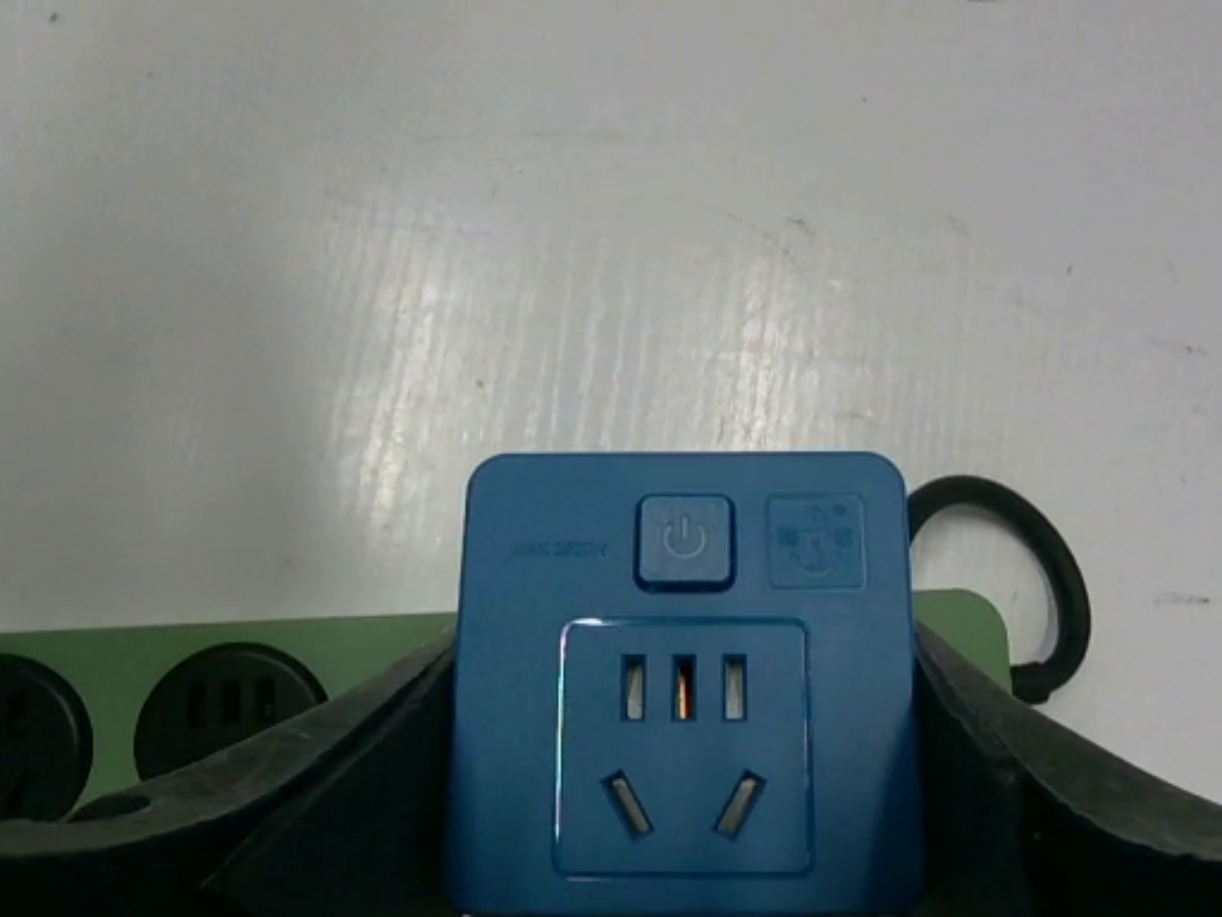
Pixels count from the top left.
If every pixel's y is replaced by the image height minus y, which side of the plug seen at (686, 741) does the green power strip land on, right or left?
Left
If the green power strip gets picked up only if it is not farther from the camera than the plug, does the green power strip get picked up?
No
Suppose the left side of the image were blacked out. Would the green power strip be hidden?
Yes
